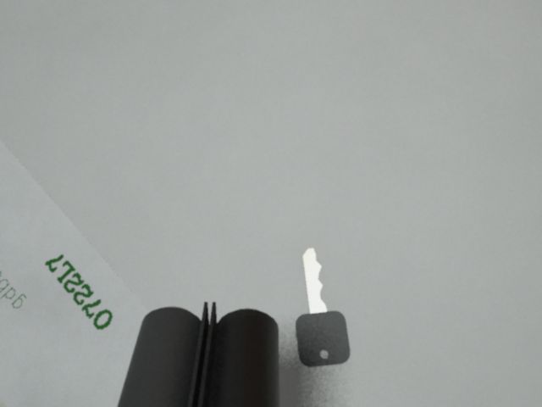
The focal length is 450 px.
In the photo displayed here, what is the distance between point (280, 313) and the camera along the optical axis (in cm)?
21.1

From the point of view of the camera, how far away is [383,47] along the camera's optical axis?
0.796ft

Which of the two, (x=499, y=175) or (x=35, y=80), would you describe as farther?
(x=35, y=80)

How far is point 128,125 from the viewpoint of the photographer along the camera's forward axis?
248 millimetres

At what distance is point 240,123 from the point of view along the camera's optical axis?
240 millimetres

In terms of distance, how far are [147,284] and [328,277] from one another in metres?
0.089

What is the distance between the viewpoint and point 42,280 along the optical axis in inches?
9.01

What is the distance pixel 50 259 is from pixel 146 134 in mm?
83

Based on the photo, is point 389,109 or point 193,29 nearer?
point 389,109

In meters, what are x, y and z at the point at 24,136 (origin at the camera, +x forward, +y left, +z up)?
(0.254, 0.140, 0.038)

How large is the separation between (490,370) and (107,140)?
0.725 feet

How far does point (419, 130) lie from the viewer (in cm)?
22.7

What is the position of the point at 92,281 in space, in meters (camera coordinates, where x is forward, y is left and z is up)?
(0.226, 0.090, -0.039)

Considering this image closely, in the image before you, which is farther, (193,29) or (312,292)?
(193,29)

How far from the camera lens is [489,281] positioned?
0.204m

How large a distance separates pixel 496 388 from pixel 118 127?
0.743 feet

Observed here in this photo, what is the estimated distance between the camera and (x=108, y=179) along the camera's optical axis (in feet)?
0.789
